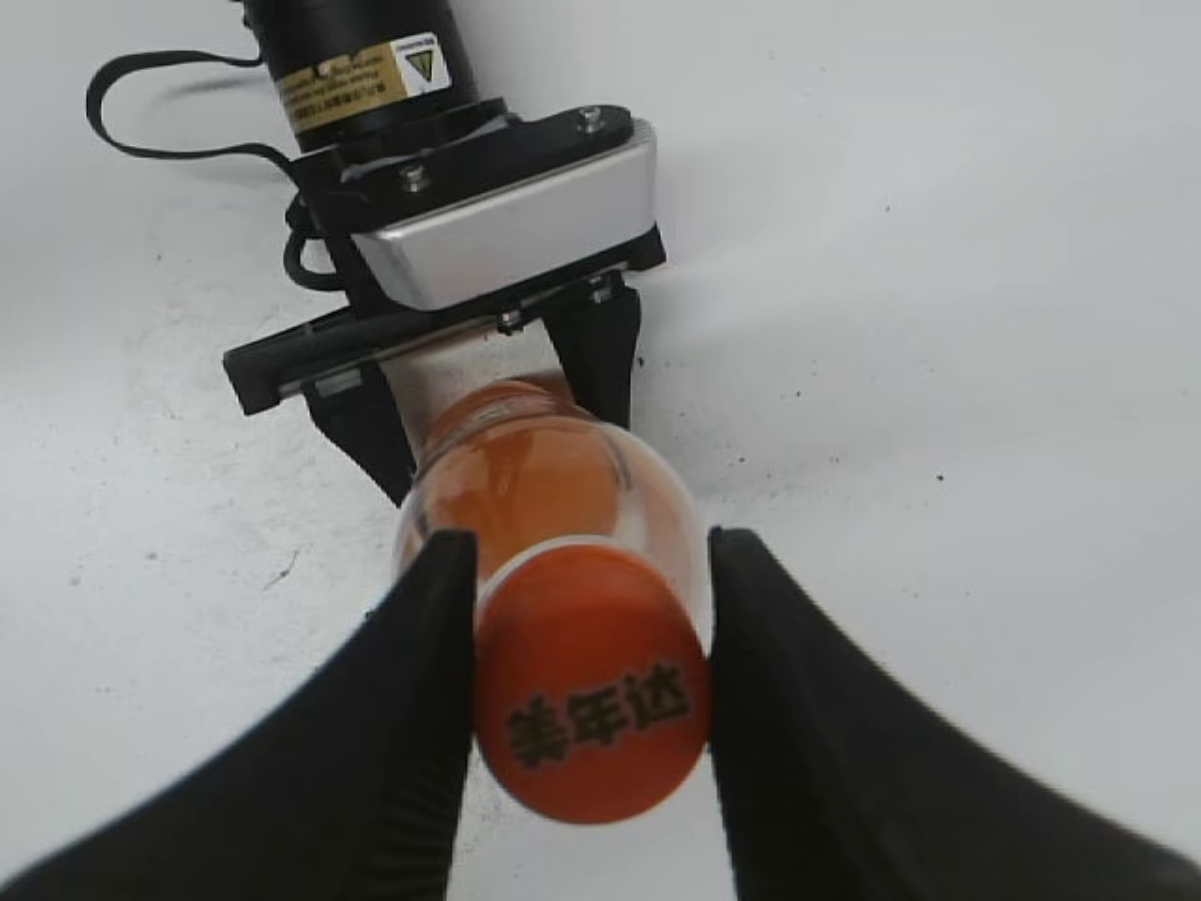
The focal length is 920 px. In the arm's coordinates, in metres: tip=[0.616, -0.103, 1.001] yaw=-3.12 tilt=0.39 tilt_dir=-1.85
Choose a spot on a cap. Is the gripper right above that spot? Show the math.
Cap: at (592, 686)
Going straight down, the gripper lands at: (596, 608)
Offset right in the image: about -0.002 m
Offset up in the image: about -0.005 m
Image right, in the arm's axes = (cos(yaw), sin(yaw)) = (cos(-3.12), sin(-3.12)) = (-1.000, -0.022)
Image up, in the arm's axes = (-sin(yaw), cos(yaw)) = (0.022, -1.000)
Move = offset right * image right + offset up * image up = -0.002 * (-1.000, -0.022) + (-0.005) * (0.022, -1.000) = (0.002, 0.005) m
Goal = tip + move = (0.616, -0.103) + (0.002, 0.005) = (0.618, -0.098) m
Length of the move = sqrt(0.002^2 + 0.005^2) = 0.005 m
Lined up (within 0.02 m)? 0.005 < 0.02, so yes
